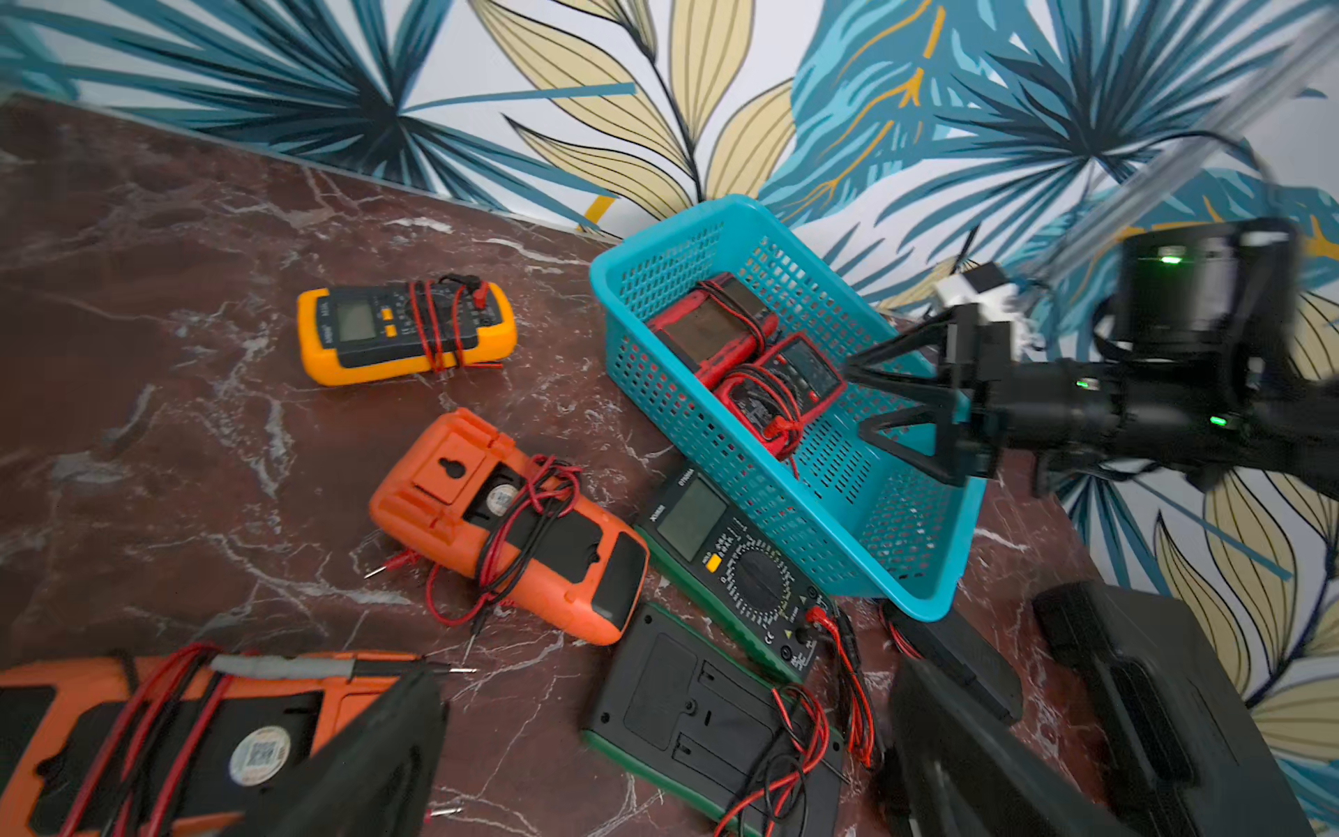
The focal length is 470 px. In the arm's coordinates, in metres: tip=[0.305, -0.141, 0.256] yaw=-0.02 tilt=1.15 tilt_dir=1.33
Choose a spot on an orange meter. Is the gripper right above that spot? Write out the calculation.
Orange meter: pixel (507, 521)
Where the gripper would land: (489, 747)
Offset right in the picture ≈ -0.020 m (measured parallel to the ground, though from here the point appears right of the landing spot)
Offset up in the picture ≈ 0.105 m
Picture right, in the arm's axes = (cos(yaw), sin(yaw)) = (cos(-0.02), sin(-0.02)) = (1.000, -0.020)
Picture up, in the arm's axes = (-sin(yaw), cos(yaw)) = (0.020, 1.000)
Move = offset right × picture right + offset up × picture up = -0.020 × (1.000, -0.020) + 0.105 × (0.020, 1.000) = (-0.018, 0.105) m
Goal = tip + move = (0.305, -0.141) + (-0.018, 0.105) = (0.287, -0.036) m
Distance to move = √((-0.018)² + 0.105²) = 0.107 m
Lined up (within 0.02 m)? 0.107 ≥ 0.02, so no
